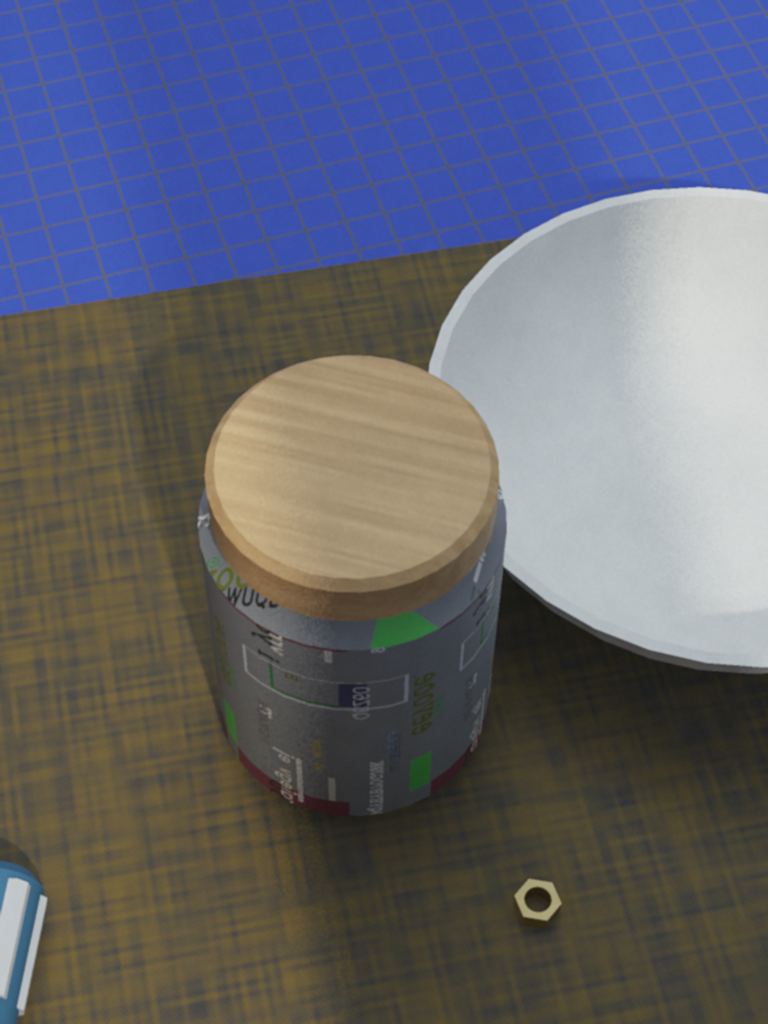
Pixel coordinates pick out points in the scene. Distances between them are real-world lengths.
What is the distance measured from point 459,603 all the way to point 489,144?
243 millimetres

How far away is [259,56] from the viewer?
0.622 meters

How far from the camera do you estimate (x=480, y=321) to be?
50.7 centimetres

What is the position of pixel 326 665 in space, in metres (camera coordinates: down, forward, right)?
(0.032, 0.400, -0.012)

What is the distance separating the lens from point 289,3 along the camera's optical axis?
0.637 m

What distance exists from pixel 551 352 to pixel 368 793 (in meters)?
0.145

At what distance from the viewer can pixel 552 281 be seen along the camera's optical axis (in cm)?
52.3

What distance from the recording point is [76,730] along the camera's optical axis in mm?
476

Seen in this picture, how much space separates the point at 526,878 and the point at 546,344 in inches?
5.99

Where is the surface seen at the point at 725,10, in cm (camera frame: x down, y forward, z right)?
(-16.9, 63.7, 11.5)

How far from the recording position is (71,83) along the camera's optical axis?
2.014 ft

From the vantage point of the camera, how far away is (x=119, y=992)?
437 millimetres

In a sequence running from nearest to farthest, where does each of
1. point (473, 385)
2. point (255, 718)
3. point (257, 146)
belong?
point (255, 718) → point (473, 385) → point (257, 146)

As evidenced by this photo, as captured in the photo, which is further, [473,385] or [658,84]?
[658,84]

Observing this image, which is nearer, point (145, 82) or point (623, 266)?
point (623, 266)

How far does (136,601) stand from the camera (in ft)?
1.635

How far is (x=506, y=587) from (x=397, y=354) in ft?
0.279

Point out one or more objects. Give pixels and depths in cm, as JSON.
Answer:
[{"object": "nut", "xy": [543, 892], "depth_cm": 44.9}]
